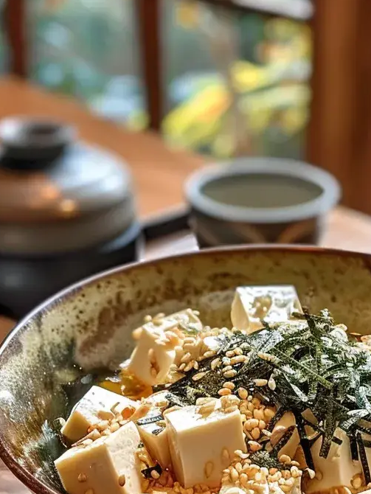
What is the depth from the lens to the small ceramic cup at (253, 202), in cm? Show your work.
Edge pixels: (185, 201), (340, 195)
Actual size parallel to the image plane ≈ 8.3 cm
Size in pixels = √((340 - 185)² + (201 - 195)²) = 155 px
Focal length ≈ 970 px
Depth = focal length · actual size / size in pixels = 970 · 8.3 / 155 = 51.9 cm
